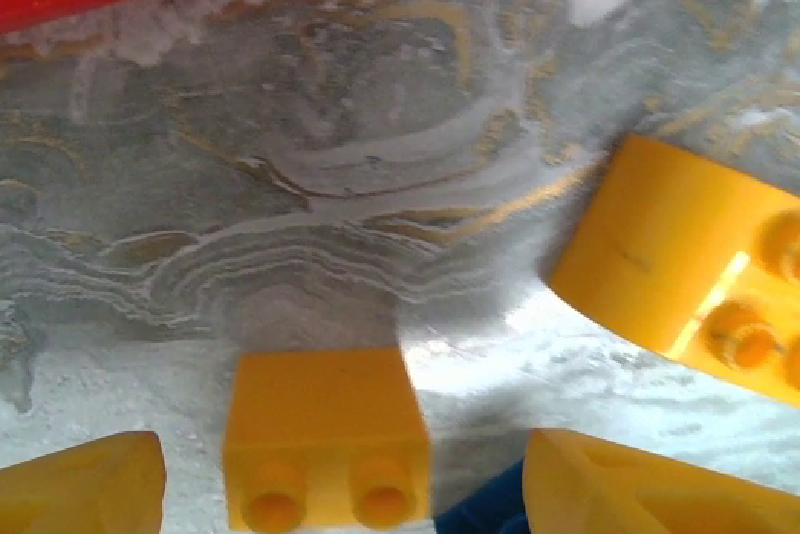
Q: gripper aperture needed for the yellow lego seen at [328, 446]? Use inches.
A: 1.2 inches
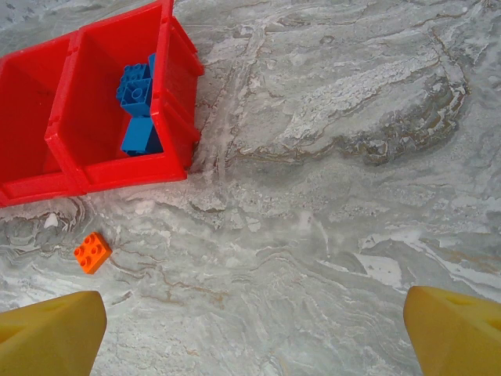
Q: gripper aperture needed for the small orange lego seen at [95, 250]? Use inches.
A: 1.3 inches
